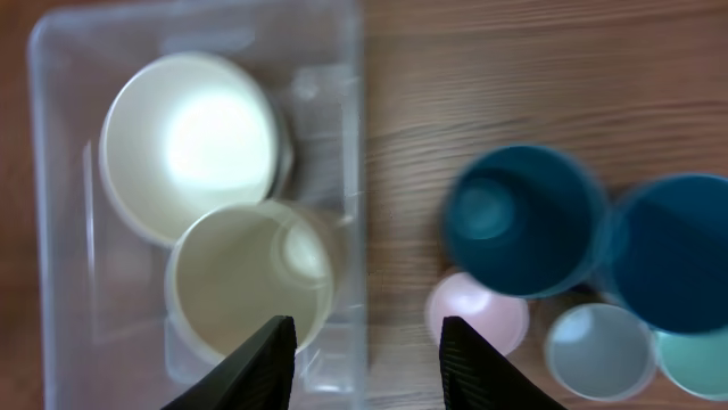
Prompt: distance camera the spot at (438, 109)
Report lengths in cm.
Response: 38.0

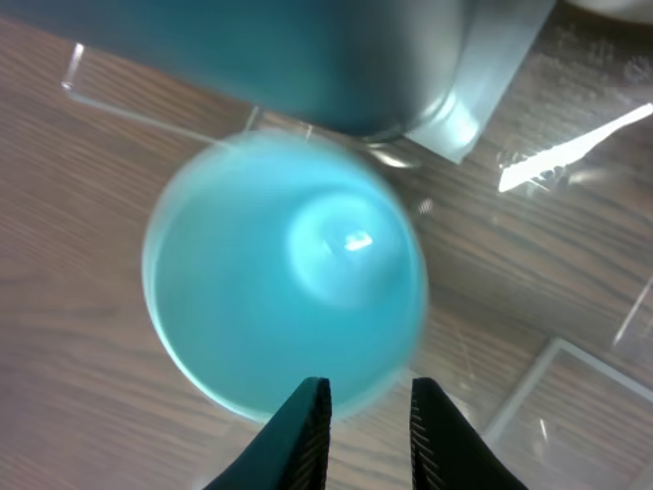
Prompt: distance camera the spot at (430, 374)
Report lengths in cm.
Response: 20.9

